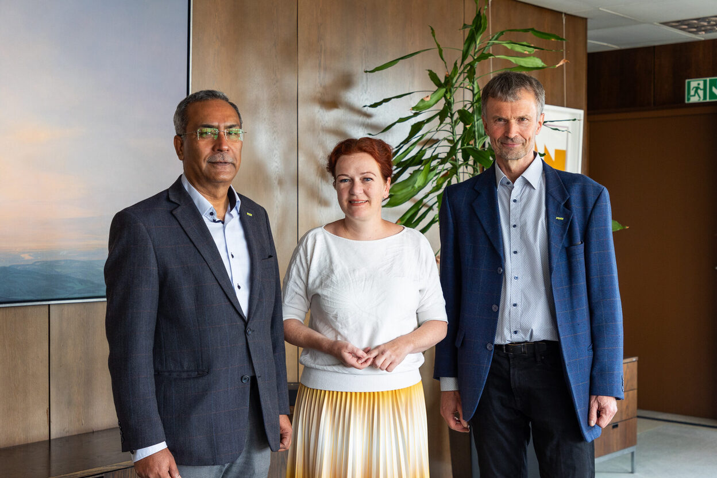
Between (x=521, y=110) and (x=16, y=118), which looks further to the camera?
(x=16, y=118)

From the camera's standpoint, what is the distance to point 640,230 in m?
6.71

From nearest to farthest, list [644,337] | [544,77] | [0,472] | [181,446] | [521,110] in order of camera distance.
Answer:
[181,446] → [521,110] → [0,472] → [544,77] → [644,337]

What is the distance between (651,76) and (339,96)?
380 centimetres

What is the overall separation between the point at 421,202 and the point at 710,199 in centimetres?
366

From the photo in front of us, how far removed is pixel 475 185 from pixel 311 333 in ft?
2.48

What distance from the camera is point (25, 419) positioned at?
9.75 feet

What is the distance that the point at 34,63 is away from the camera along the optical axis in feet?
9.64

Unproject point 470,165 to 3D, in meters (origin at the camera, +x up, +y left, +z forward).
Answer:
(0.42, -0.65, 4.03)

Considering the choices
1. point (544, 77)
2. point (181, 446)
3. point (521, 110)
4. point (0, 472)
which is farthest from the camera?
point (544, 77)

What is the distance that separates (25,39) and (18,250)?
88 cm

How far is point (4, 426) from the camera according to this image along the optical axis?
2912mm

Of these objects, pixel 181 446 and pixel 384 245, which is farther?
pixel 384 245

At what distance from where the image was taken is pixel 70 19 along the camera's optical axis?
304 cm

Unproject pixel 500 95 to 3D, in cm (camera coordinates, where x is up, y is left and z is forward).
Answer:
(45, -45, 220)

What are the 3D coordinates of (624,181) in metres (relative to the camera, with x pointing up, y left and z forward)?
(0.56, -2.59, 6.80)

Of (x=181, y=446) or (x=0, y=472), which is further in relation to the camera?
(x=0, y=472)

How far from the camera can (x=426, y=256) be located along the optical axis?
2.32 meters

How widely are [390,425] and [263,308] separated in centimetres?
56

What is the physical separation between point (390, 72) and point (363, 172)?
234cm

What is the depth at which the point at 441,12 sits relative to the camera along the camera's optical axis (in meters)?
4.68

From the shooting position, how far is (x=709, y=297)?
632 centimetres

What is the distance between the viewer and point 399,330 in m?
2.21
